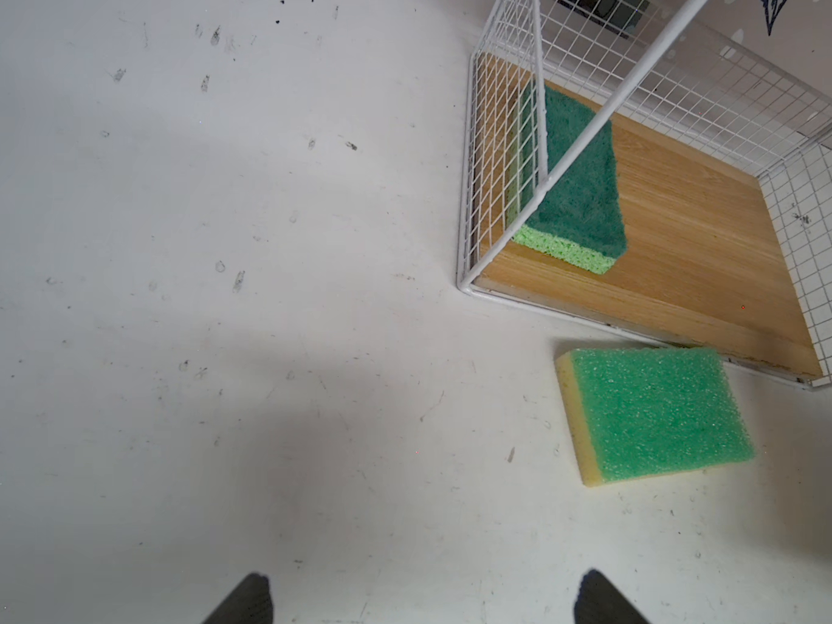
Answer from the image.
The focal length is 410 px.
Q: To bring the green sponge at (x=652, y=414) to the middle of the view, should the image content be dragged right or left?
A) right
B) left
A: B
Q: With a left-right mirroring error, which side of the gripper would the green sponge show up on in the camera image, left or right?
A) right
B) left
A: B
